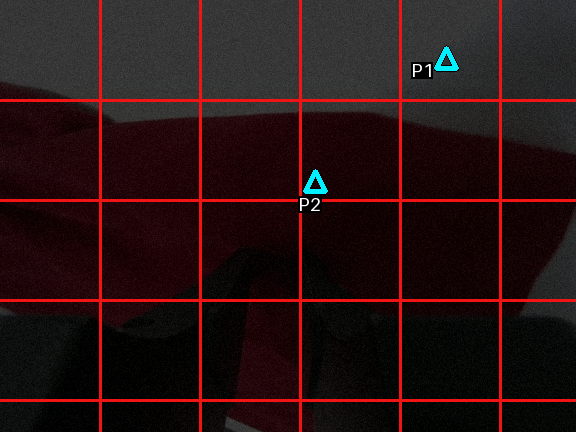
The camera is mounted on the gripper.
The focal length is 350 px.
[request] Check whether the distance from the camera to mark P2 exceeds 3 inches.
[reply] Yes
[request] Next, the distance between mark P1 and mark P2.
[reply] 2.1 inches
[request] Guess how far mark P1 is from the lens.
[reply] 3.6 inches
